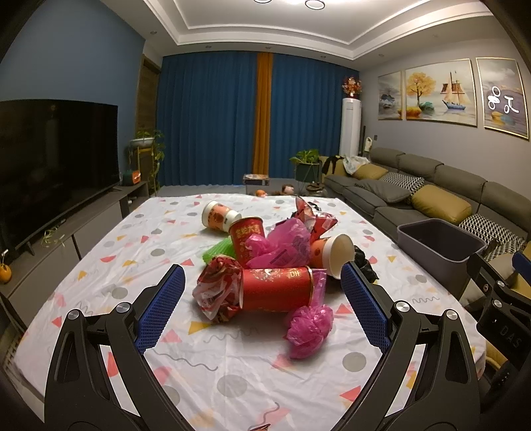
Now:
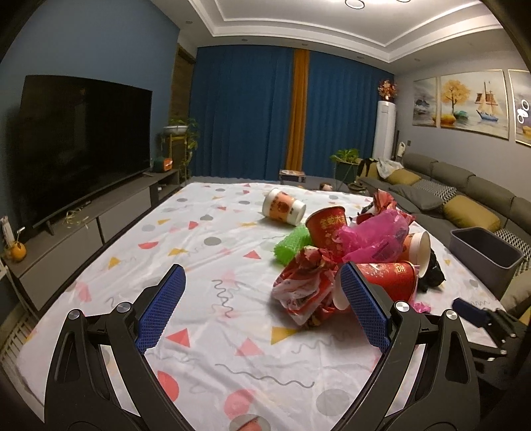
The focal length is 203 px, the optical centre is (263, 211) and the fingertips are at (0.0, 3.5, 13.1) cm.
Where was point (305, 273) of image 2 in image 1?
[209, 277]
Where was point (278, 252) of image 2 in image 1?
[205, 259]
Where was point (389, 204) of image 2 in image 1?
[302, 211]
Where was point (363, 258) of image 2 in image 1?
[262, 264]
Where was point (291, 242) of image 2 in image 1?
[215, 251]
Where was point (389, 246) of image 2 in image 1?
[287, 252]
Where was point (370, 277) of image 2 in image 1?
[259, 281]
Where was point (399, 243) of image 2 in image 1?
[298, 249]
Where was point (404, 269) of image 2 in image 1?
[298, 273]
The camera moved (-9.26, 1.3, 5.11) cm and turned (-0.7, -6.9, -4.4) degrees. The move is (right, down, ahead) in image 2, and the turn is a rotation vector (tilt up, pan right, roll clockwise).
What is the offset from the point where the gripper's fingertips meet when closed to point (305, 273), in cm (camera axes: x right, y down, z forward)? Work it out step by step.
Same point in image 1: (209, 277)
Lens distortion: too large to triangulate
Depth ≈ 21.8 cm
Right of the camera ≈ 4.8 cm
Down from the camera ≈ 7.0 cm
Offset = (right, down, depth) - fingertips = (4.8, 7.0, 21.8) - (0.0, 3.5, 13.1) = (4.8, 3.5, 8.7) cm
Would the fingertips close on that exact spot? no
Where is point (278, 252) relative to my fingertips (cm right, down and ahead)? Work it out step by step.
Same point in image 1: (205, 259)
Lens distortion: too large to triangulate
Depth ≈ 31.2 cm
Right of the camera = (x - centre x) × depth / focal length = (278 - 263) × 31.2 / 203 = 2.3 cm
Down from the camera = (y - centre y) × depth / focal length = (252 - 211) × 31.2 / 203 = 6.3 cm
Offset = (right, down, depth) - fingertips = (2.3, 6.3, 31.2) - (0.0, 3.5, 13.1) = (2.3, 2.8, 18.1) cm
Would the fingertips close on that exact spot? no
